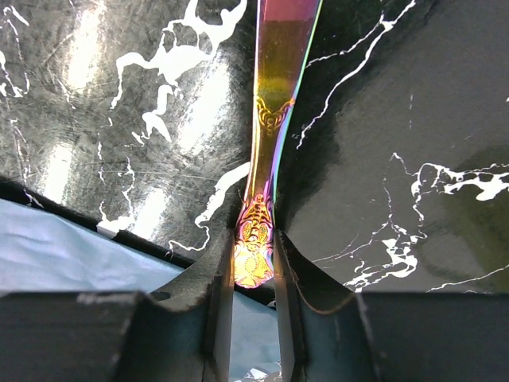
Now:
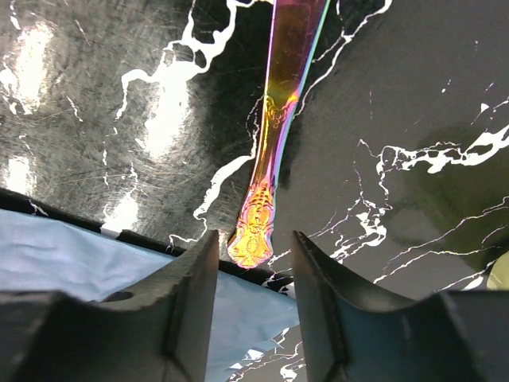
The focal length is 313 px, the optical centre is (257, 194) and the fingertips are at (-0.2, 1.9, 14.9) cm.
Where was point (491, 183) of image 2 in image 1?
out of view
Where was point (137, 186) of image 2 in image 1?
[134, 185]
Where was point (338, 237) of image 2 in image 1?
[358, 263]
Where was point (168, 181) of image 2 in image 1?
[167, 183]
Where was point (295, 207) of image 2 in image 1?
[310, 225]
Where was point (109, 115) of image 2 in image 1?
[103, 104]
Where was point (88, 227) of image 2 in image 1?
[84, 223]
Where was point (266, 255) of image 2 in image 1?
[267, 275]
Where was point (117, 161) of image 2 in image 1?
[112, 156]
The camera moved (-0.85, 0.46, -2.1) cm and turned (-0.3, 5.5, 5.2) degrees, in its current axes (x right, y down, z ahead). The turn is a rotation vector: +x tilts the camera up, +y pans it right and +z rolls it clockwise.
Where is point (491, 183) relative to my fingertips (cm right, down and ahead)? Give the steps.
Same point in image 1: out of view, so can't triangulate
Depth: about 16.2 cm
Right of the camera: about 12.3 cm
Down from the camera: about -0.6 cm
From the fingertips = (right, down, depth) - fingertips = (12.3, -0.6, 16.2) - (-0.2, 1.9, 14.9) = (12.5, -2.5, 1.3) cm
If I closed now, would that point be between the fingertips? no
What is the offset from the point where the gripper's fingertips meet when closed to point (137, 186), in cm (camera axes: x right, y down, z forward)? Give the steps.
Same point in image 1: (134, 185)
Lens distortion: small
Corrected for the turn = (134, 185) rotated by (0.3, -5.5, -5.2) degrees = (97, 196)
Parallax in x = 97 - 137 = -40 px
Pixels from centre = 97 - 257 = -160 px
Depth = (focal length * move right - pixels from centre * move ahead) / parallax = (313 * (-0.85) - (-160) * (-2.1)) / (-40) = (-266.05 - 336) / (-40) = -602.05 / (-40) = 15.1 cm
Right of the camera = (x - centre x) * depth / focal length = (137 - 257) * 15.1 / 313 = -5.8 cm
Down from the camera = (y - centre y) * depth / focal length = (186 - 194) * 15.1 / 313 = -0.4 cm
From the fingertips = (right, down, depth) - fingertips = (-5.8, -0.4, 15.1) - (-0.2, 1.9, 14.9) = (-5.6, -2.3, 0.2) cm
If I closed now, would that point be between the fingertips? no
